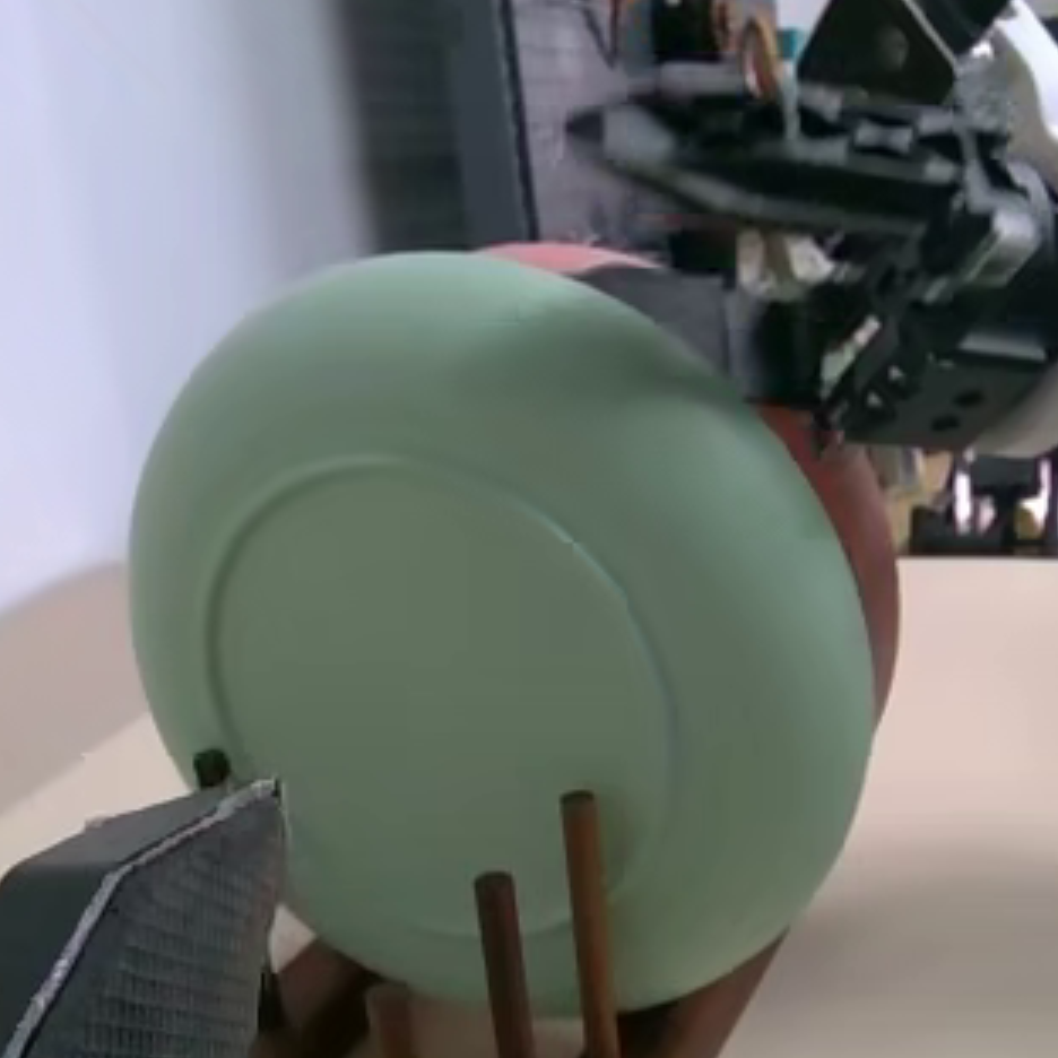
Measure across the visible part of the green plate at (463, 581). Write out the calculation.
Actual span ≈ 18.0 cm
Edge pixels: (261, 315), (748, 954)
Apparent span = √((748 − 261)² + (954 − 315)²) = 803 px
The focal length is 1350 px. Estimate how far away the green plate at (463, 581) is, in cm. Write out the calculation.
Depth = focal length × actual span / apparent span = 1350 × 18.0 / 803 = 30.3 cm
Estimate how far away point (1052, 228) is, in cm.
27.6
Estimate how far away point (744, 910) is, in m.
0.306
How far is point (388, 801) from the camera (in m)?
0.312
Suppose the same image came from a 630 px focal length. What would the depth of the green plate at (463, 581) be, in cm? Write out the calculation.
Depth = focal length × actual span / apparent span = 630 × 18.0 / 803 = 14.1 cm
